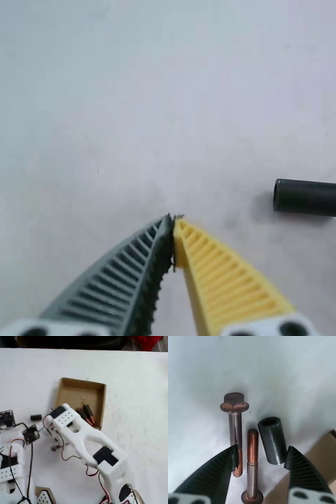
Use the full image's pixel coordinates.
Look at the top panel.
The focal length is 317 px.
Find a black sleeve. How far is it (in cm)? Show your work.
Pixel: (308, 198)
Endpoints: (308, 214), (311, 181)
Size in pixels = √((311 − 308)² + (214 − 181)²) = 33 px
Physical size ≈ 1.7 cm
Depth = focal length × physical size ÷ size in pixels = 317 × 1.7 ÷ 33 = 16.3 cm
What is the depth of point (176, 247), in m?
0.12
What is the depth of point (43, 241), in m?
0.18
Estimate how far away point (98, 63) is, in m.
0.26
